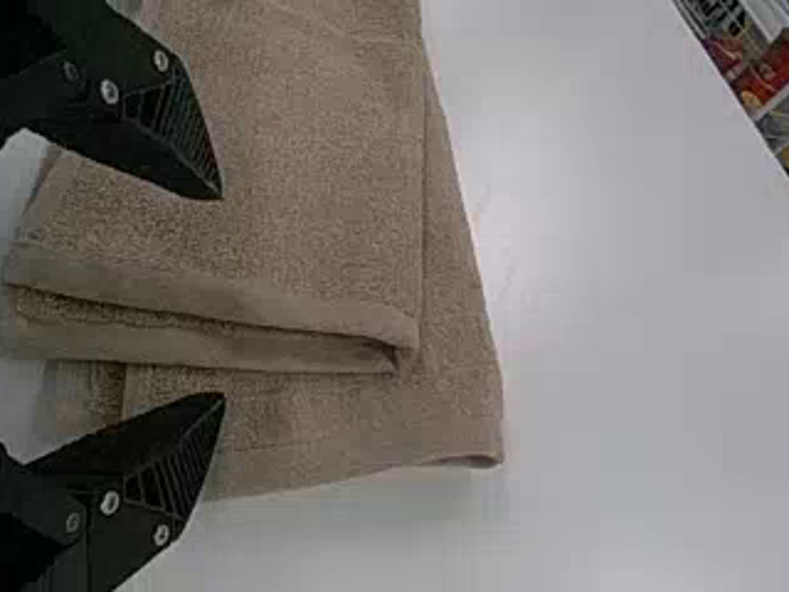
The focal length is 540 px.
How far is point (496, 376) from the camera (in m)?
0.239
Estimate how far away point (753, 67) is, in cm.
150.7
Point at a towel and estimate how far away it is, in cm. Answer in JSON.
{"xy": [287, 297], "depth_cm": 21.6}
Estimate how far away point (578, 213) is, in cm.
35.9
